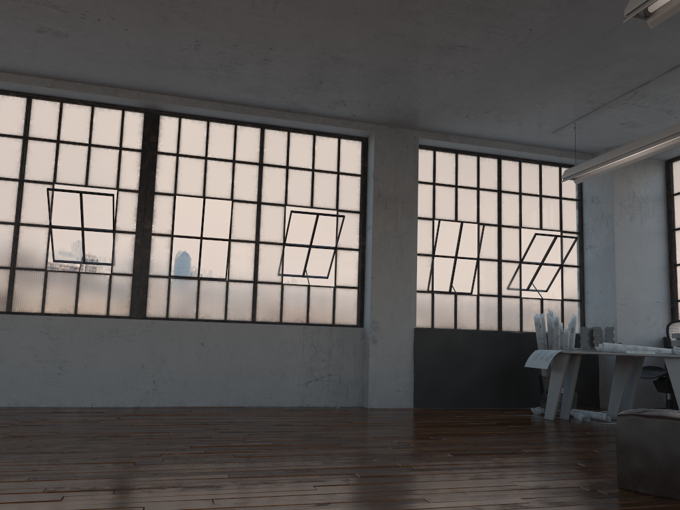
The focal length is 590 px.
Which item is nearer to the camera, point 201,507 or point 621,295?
point 201,507

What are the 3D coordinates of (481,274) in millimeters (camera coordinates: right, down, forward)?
(1774, 40, 7367)

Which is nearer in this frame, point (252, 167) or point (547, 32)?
point (547, 32)

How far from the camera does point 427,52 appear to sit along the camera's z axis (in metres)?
5.17

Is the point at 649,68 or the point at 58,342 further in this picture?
the point at 58,342

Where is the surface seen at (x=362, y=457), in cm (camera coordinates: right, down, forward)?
(14, 117, 369)

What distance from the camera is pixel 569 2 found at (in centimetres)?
435

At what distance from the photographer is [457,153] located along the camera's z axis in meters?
7.44

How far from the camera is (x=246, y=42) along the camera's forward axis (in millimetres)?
5093

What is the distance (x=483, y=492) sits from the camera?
2.91 m

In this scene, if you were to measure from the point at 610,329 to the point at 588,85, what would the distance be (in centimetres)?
243

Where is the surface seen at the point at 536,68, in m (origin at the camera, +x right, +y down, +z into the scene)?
(1.80, -1.86, 5.39)

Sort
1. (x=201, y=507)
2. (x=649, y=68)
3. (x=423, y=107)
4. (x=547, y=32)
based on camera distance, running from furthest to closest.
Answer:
(x=423, y=107), (x=649, y=68), (x=547, y=32), (x=201, y=507)

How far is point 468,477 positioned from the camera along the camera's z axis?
127 inches

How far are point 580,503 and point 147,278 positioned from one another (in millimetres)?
4787

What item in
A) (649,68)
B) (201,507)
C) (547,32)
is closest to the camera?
(201,507)

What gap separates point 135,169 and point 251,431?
329cm

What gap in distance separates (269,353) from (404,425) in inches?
73.4

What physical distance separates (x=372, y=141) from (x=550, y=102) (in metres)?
1.98

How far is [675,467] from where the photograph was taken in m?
2.88

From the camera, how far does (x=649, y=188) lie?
24.6ft

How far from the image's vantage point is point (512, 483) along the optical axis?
3.10 meters

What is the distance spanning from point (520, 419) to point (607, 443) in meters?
1.43
